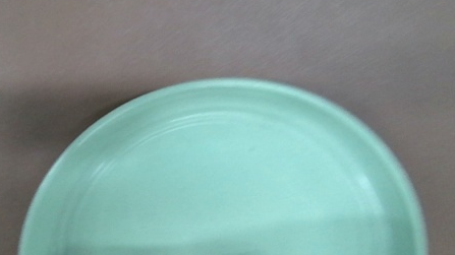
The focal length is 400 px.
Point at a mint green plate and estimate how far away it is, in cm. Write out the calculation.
Location: (205, 179)
Edges: (34, 200), (425, 242)
Apparent span = sqrt((425 - 34)^2 + (242 - 200)^2) = 393 px
Physical span ≈ 18.7 cm
Depth = focal length * physical span / apparent span = 400 * 18.7 / 393 = 19.0 cm
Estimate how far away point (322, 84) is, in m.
0.20
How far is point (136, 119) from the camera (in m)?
0.18
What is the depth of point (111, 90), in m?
0.20
